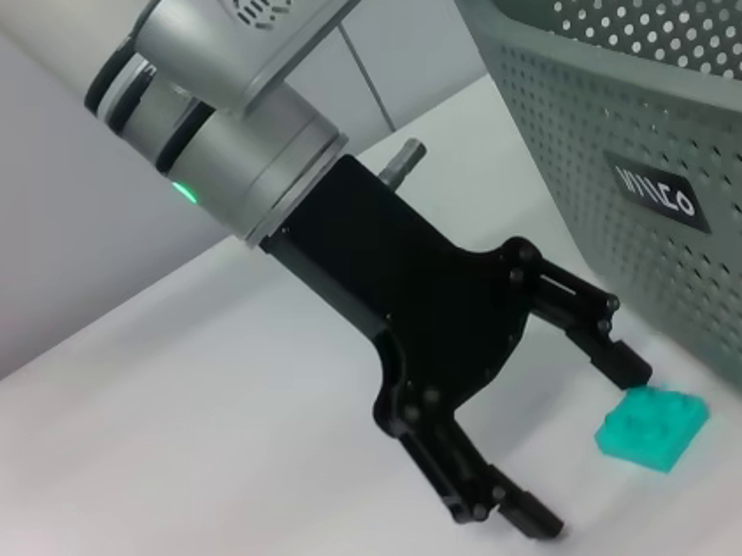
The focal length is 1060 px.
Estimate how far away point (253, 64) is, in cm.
32.5
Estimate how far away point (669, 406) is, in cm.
40.4
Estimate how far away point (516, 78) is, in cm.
42.9
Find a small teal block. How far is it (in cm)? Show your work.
Position in the image: (648, 432)
Edges: (626, 460), (676, 393)
Size in pixels = sqrt((676 - 626)^2 + (460 - 393)^2) = 84 px
Physical size ≈ 3.2 cm
Distance = focal length * physical size / size in pixels = 1060 * 3.2 / 84 = 40.4 cm
